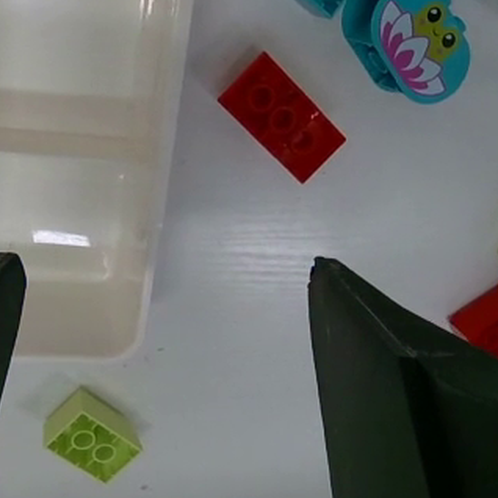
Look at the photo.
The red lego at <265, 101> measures 1.2 inches across.
